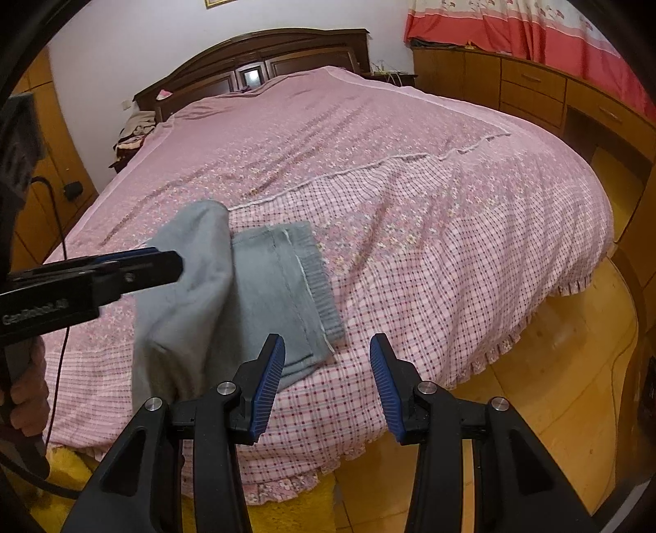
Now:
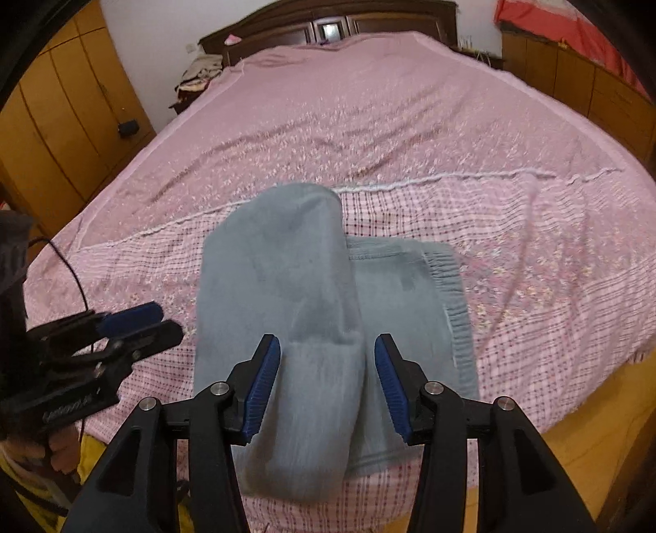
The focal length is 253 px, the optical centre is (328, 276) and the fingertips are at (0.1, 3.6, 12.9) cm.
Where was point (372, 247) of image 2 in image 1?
[249, 233]
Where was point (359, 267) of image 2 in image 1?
[238, 248]
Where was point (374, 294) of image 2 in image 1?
[248, 261]
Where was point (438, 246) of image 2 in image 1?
[296, 223]
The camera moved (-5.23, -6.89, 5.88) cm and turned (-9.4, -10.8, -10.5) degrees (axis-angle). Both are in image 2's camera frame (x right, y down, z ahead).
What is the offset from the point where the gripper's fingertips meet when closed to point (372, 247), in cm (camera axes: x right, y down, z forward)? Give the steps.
In image 1: (249, 233)
Lens distortion: small
With the camera's turn undone = (249, 233) rotated by (9.4, 10.8, 10.5) degrees = (309, 182)
Disparity in y = 182 - 247 = -65 px
Pixels from centre = 182 - 276 = -94 px
Depth = (focal length * move down - pixels from centre * move ahead) / disparity = (253 * (-6.89) - (-94) * 5.88) / (-65) = (-1743.17 - (-552.72)) / (-65) = -1190.45 / (-65) = 18.3 cm
Right of the camera ~ 3.3 cm
Down from the camera ~ -2.2 cm
Offset = (right, down, depth) - fingertips = (3.3, -2.2, 18.3) - (0.1, 3.6, 12.9) = (3.2, -5.8, 5.4) cm
Would closing now pinch that exact spot? no
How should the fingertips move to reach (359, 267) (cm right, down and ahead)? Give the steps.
In image 1: (238, 248)
Lens distortion: small
With the camera's turn undone = (238, 248) rotated by (9.4, 10.8, 10.5) degrees = (297, 196)
Disparity in y = 196 - 267 = -71 px
Pixels from centre = 196 - 276 = -80 px
Depth = (focal length * move down - pixels from centre * move ahead) / disparity = (253 * (-6.89) - (-80) * 5.88) / (-71) = (-1743.17 - (-470.4)) / (-71) = -1272.77 / (-71) = 17.9 cm
Right of the camera = (x - centre x) * depth / focal length = (359 - 328) * 17.9 / 253 = 2.2 cm
Down from the camera = (y - centre y) * depth / focal length = (267 - 276) * 17.9 / 253 = -0.6 cm
Offset = (right, down, depth) - fingertips = (2.2, -0.6, 17.9) - (0.1, 3.6, 12.9) = (2.1, -4.2, 5.0) cm
Would closing now pinch that exact spot? no
